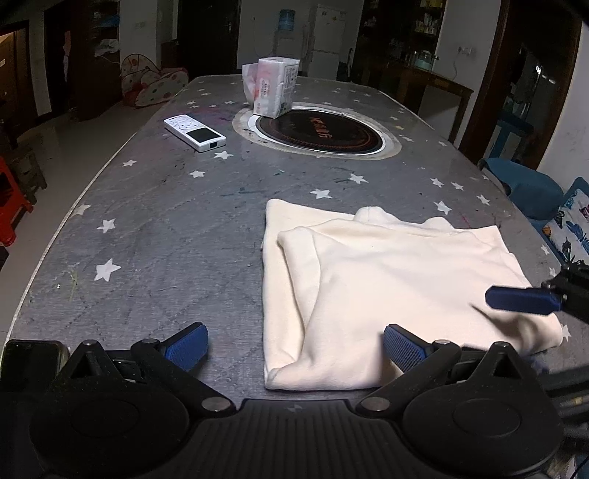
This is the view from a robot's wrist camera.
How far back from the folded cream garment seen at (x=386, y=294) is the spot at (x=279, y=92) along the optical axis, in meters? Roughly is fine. 0.26 m
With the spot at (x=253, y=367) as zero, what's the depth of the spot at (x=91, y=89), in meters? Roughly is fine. 2.01 m
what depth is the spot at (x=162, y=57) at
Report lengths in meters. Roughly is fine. 2.77 m
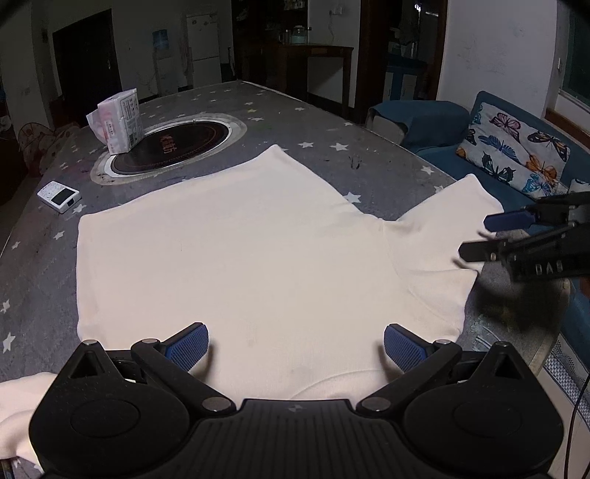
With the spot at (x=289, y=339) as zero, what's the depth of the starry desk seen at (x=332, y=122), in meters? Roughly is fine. 0.31 m
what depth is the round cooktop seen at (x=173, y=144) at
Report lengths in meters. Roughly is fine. 0.44 m
